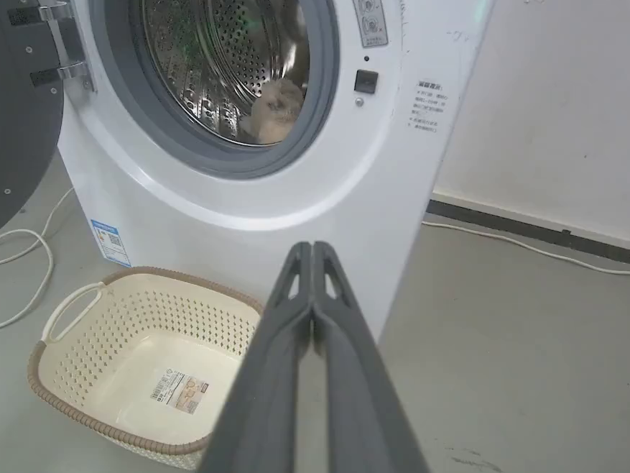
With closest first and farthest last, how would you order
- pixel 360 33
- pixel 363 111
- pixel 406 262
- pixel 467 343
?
pixel 360 33 → pixel 363 111 → pixel 406 262 → pixel 467 343

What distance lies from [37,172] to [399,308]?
0.68m

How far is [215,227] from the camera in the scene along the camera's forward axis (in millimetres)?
556

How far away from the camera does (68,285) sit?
725 mm

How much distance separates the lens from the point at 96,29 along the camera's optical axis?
43.8 cm

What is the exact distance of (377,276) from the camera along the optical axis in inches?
19.62

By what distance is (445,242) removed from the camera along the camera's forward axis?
0.92m

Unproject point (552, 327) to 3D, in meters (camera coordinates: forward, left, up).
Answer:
(0.737, -0.495, -0.189)

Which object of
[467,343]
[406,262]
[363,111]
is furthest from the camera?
[467,343]

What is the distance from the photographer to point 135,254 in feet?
2.26

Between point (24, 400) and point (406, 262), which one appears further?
point (24, 400)

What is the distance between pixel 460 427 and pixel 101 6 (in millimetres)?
797

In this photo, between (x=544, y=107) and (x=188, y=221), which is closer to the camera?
(x=188, y=221)

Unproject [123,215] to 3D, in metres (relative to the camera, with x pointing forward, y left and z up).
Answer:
(0.629, 0.351, 0.039)

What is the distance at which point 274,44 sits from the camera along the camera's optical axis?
74.1cm

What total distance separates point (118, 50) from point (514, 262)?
92.8cm

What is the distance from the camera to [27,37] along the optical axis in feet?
1.33

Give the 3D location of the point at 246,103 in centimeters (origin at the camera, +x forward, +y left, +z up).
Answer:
(78.0, 15.5, 29.8)

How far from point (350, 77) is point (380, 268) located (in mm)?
247

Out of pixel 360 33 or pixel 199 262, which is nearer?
pixel 360 33

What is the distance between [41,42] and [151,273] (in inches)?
13.94

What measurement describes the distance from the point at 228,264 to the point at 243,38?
1.629 ft

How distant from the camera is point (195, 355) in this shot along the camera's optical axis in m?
0.62
